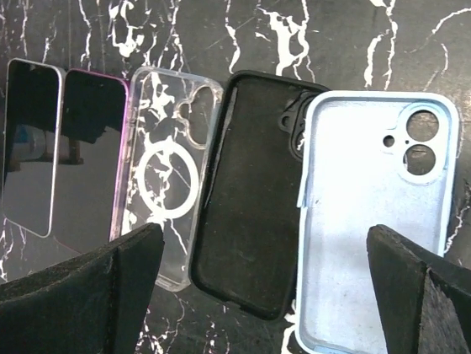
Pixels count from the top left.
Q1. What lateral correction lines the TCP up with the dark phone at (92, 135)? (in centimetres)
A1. left by 13.9 cm

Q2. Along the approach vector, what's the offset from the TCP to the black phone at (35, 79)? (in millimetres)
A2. 183 mm

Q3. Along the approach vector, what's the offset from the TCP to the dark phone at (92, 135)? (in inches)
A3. 5.3 in

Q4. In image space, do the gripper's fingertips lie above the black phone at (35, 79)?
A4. no

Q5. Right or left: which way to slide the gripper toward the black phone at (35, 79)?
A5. left

